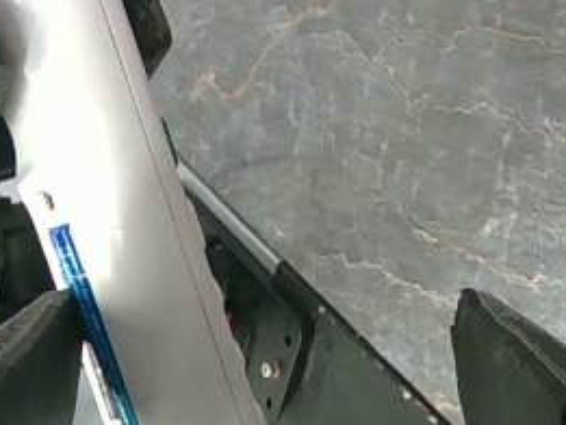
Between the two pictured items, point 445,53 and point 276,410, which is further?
point 276,410

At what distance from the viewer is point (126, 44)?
0.130 meters

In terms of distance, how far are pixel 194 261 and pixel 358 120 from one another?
298 mm

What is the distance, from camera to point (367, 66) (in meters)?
0.417

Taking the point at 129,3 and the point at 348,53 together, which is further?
the point at 348,53

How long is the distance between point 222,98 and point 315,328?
175mm

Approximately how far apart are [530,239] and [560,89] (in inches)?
2.27

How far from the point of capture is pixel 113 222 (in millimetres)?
130

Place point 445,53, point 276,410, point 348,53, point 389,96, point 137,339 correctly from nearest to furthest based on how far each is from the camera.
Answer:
point 137,339 → point 445,53 → point 389,96 → point 348,53 → point 276,410

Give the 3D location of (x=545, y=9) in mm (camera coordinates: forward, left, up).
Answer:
(324, -100, 78)

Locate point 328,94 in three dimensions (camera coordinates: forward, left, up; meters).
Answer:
(0.443, -0.024, 0.062)

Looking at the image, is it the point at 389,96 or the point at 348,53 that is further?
the point at 348,53

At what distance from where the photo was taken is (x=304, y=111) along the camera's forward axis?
463 mm

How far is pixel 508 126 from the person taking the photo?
338 millimetres

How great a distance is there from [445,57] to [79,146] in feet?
0.877

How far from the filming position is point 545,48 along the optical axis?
0.323m

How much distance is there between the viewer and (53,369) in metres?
0.127

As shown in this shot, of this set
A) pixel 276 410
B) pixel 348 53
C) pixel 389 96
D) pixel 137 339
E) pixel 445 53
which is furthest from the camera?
pixel 276 410

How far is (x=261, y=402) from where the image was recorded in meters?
0.471

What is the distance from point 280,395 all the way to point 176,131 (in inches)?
8.92

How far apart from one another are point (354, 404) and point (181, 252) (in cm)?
30.0

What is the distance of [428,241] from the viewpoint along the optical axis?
37.6 centimetres

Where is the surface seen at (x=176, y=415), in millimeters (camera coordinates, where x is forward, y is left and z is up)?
(134, 17, -32)
